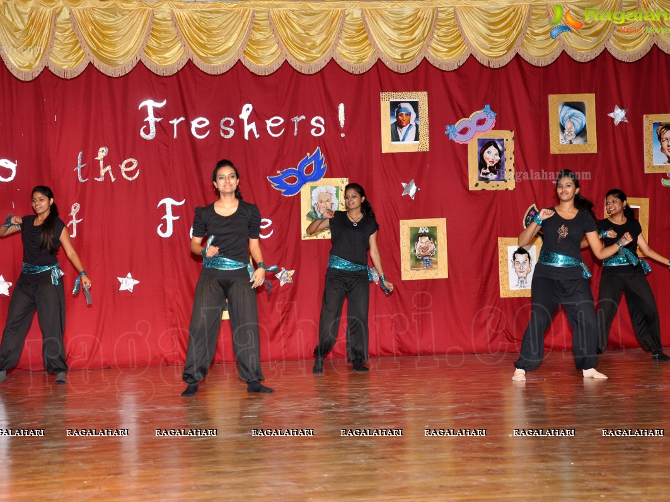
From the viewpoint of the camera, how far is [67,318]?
622 centimetres

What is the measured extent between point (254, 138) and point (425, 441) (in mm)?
3736

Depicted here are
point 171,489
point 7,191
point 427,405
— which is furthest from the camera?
point 7,191

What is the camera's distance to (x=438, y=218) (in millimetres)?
6680

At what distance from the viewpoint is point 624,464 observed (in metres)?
3.08

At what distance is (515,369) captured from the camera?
5500 millimetres

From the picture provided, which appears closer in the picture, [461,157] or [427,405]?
[427,405]

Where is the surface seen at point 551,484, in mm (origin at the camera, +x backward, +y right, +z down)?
(-2819, 862, 928)

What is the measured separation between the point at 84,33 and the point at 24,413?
133 inches

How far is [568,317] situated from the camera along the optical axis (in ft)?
17.0

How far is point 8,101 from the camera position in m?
6.12

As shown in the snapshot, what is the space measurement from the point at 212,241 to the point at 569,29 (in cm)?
406

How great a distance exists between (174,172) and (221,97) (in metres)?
0.81

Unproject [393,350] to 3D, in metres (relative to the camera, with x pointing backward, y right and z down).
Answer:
(-6.64, 0.55, 0.94)

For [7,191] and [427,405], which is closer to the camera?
[427,405]

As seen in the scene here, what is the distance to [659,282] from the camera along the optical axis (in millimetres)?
6873

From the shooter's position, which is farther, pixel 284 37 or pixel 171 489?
pixel 284 37

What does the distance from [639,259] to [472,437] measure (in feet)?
10.5

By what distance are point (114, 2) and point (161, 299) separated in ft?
8.68

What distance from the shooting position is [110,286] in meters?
6.26

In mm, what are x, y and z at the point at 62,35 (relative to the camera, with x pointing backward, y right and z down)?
(-6089, -2371, -1877)

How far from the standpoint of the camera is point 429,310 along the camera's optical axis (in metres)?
6.70

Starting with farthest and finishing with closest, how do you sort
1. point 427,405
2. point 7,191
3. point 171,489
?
point 7,191 > point 427,405 > point 171,489
